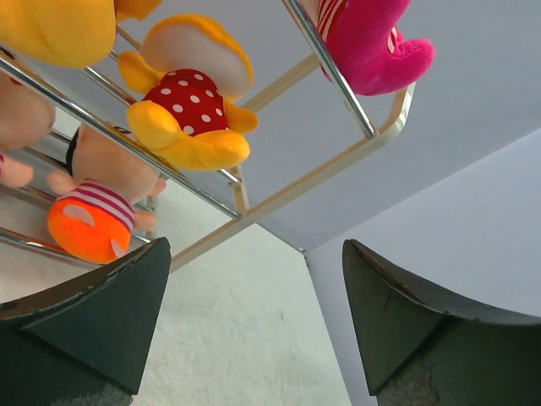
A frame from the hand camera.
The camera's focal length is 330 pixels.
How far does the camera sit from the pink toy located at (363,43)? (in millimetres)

Looks like 237 mm.

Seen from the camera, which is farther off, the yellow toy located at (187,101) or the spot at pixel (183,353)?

The spot at pixel (183,353) sits farther back.

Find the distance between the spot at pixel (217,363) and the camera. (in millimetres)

I'd say 491 mm.

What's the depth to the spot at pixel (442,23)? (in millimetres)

Looks like 592 mm.

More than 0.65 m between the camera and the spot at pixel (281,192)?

no

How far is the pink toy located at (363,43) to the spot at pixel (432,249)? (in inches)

Roughly 31.7 in.

